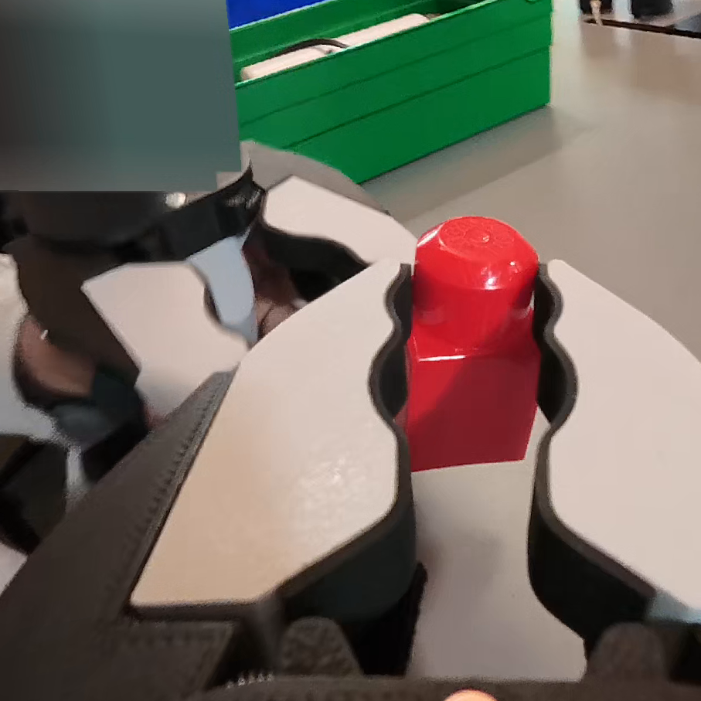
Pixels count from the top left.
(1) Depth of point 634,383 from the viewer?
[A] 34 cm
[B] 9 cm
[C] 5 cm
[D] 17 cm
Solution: B
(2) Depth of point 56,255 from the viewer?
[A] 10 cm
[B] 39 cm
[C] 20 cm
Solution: C
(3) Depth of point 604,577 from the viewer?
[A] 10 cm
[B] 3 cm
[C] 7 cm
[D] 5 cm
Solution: C
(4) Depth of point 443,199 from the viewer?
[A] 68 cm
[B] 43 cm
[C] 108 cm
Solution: B
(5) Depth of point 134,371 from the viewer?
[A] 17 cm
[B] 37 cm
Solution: A
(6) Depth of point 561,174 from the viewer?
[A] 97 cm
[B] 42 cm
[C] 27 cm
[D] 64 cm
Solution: B
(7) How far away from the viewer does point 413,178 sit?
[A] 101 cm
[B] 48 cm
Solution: B
